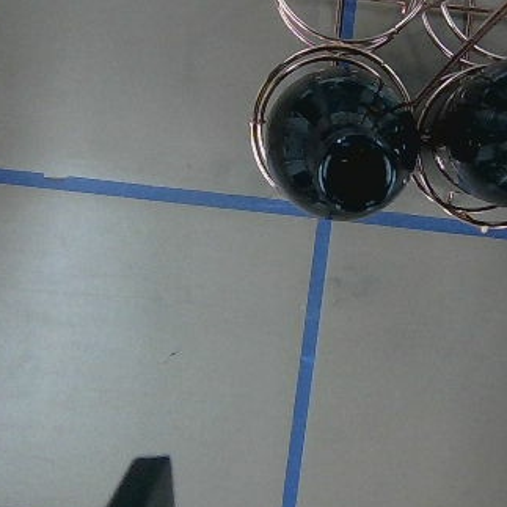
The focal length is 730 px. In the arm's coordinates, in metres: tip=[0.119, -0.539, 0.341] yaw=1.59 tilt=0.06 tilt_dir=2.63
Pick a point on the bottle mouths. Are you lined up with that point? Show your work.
Bottle mouths: pixel (357, 171)
Spot straight below the gripper: (340, 265)
Gap right in the picture ≈ -0.002 m
Gap up in the picture ≈ 0.065 m
Picture right, in the arm's axes = (cos(yaw), sin(yaw)) = (cos(1.59), sin(1.59)) = (-0.019, 1.000)
Picture up, in the arm's axes = (-sin(yaw), cos(yaw)) = (-1.000, -0.019)
Move = gap right × picture right + gap up × picture up = -0.002 × (-0.019, 1.000) + 0.065 × (-1.000, -0.019) = (-0.065, -0.003) m
New position = tip + move = (0.119, -0.539) + (-0.065, -0.003) = (0.054, -0.542) m
Length of the move = √((-0.065)² + (-0.003)²) = 0.065 m
Lined up (within 0.02 m)? 0.065 ≥ 0.02, so no
